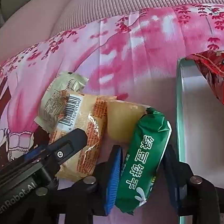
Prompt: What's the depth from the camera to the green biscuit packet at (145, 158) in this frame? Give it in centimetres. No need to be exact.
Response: 10 centimetres.

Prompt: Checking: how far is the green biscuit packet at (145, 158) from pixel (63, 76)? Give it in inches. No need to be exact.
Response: Looks like 7 inches.

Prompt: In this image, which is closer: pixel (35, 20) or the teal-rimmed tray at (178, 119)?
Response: the teal-rimmed tray at (178, 119)

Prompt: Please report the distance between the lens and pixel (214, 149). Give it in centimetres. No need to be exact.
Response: About 12 centimetres.

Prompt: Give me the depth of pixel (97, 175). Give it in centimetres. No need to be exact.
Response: Approximately 9 centimetres.

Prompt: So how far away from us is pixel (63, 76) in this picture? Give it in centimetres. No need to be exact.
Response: Roughly 22 centimetres from the viewpoint.

